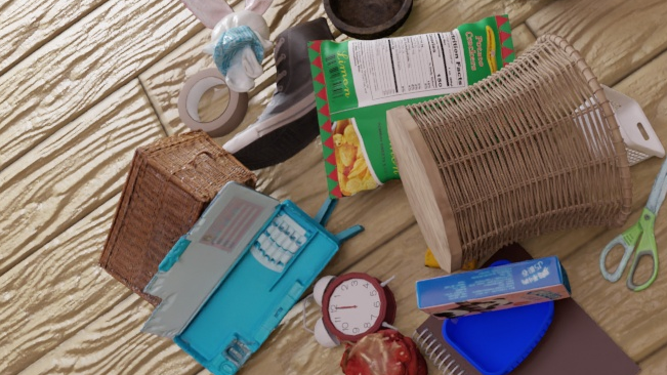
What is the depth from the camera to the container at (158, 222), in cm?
117.5
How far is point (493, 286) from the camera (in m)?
0.988
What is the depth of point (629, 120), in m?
1.062
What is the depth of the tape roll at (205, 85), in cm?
130.3
